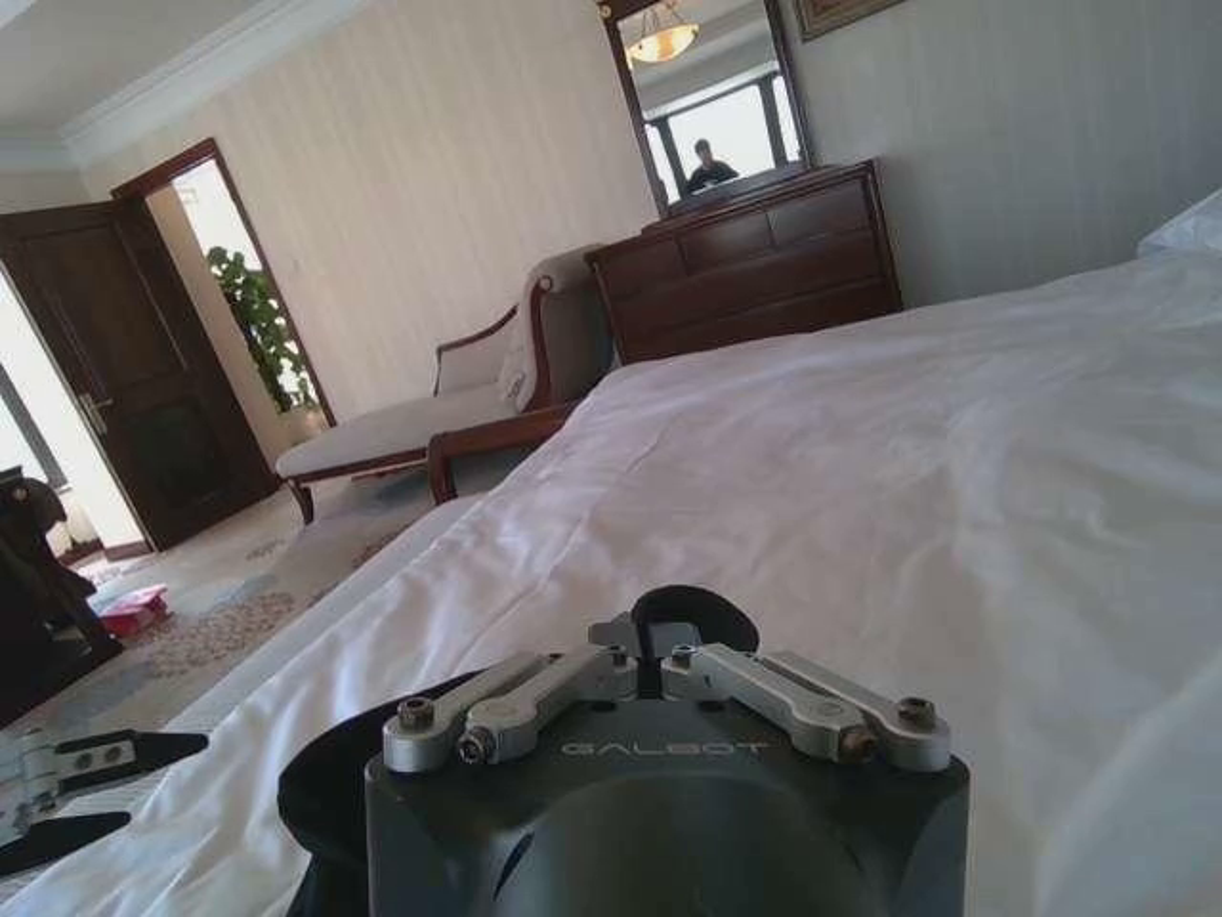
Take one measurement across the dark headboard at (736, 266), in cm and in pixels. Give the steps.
Actual size ≈ 112.4 cm
Endpoints: (602, 295), (886, 235)
Size in the image = √((886 - 602)² + (295 - 235)²) = 290 px
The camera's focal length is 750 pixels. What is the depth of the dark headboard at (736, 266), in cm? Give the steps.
Depth = focal length × actual size / size in the image = 750 × 112.4 / 290 = 290.7 cm
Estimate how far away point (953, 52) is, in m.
2.798
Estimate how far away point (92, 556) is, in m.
4.574
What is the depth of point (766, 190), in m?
3.037
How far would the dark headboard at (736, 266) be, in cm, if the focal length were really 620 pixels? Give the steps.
Depth = focal length × actual size / size in the image = 620 × 112.4 / 290 = 240.3 cm
